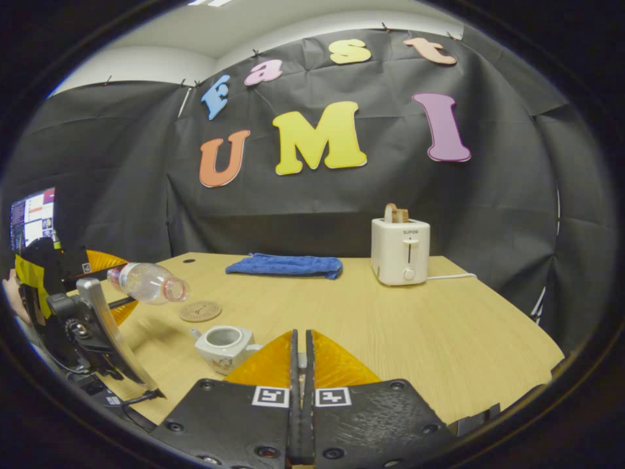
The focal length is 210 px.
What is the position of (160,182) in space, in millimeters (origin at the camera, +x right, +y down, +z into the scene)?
(-973, -394, 1034)

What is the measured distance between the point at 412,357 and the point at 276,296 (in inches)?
12.69

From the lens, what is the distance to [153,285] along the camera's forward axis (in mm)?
178

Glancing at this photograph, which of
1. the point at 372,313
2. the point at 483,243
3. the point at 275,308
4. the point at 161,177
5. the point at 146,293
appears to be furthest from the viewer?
the point at 161,177

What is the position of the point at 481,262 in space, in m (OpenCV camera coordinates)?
(0.580, 0.103, 0.529)

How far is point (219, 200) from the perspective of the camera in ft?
2.955

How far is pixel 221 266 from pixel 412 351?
0.665 metres

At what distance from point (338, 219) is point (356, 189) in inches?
5.31

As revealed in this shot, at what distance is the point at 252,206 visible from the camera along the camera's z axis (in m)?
0.834

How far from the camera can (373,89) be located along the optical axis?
1.940 feet

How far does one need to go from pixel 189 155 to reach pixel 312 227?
94.0cm

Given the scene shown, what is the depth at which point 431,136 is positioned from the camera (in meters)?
0.520

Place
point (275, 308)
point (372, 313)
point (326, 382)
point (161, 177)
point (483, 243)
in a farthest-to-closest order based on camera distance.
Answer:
point (161, 177) > point (483, 243) > point (275, 308) > point (372, 313) > point (326, 382)

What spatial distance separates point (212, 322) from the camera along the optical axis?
0.315 meters

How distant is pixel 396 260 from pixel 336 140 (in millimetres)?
523

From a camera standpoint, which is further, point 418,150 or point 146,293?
point 418,150

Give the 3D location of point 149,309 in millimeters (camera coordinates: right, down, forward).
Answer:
(-365, 187, 328)

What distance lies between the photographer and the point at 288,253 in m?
0.796

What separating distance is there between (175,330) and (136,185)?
46.26 inches

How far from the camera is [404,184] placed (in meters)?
0.609

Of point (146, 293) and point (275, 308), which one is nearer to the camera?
point (146, 293)

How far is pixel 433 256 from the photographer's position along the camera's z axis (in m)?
0.652

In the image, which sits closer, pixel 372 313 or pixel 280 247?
pixel 372 313
